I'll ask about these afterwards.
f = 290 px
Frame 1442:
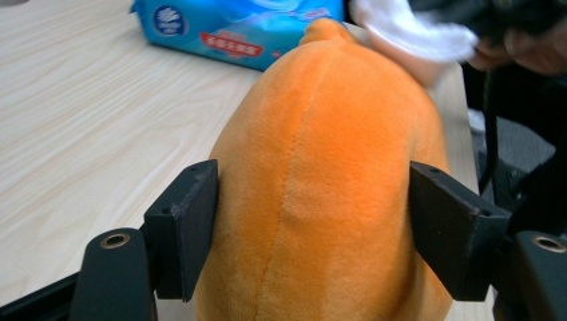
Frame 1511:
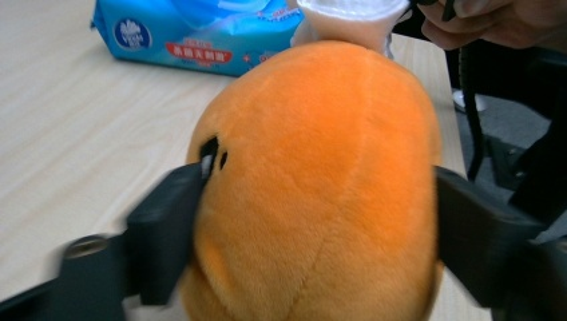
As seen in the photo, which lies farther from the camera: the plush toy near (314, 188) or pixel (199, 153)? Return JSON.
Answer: {"estimate": "pixel (199, 153)"}
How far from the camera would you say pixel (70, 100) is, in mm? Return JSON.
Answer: {"estimate_mm": 240}
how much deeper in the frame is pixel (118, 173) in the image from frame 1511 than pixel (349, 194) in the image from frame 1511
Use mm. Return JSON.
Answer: {"estimate_mm": 125}
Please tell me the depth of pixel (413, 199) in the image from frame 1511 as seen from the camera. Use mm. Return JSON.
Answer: {"estimate_mm": 74}
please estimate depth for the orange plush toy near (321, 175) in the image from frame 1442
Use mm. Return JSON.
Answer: {"estimate_mm": 80}
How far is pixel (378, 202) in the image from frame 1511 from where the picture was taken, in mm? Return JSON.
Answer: {"estimate_mm": 70}
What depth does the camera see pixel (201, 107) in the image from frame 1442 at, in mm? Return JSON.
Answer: {"estimate_mm": 245}
